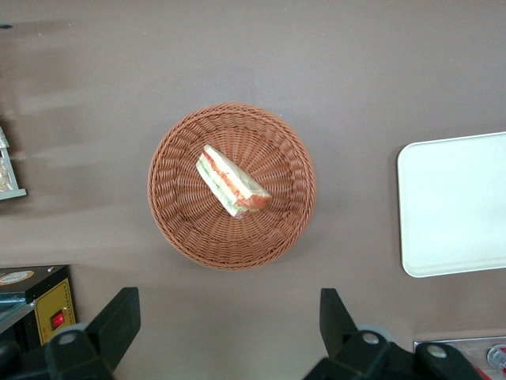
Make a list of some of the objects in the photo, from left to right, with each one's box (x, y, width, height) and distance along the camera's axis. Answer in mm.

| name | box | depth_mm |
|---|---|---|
| black and yellow machine | [0, 265, 77, 87] | 519 |
| white rack | [0, 127, 27, 73] | 573 |
| brown wicker basket | [148, 104, 167, 167] | 585 |
| wrapped sandwich | [196, 145, 76, 73] | 464 |
| white tray | [398, 132, 108, 145] | 585 |

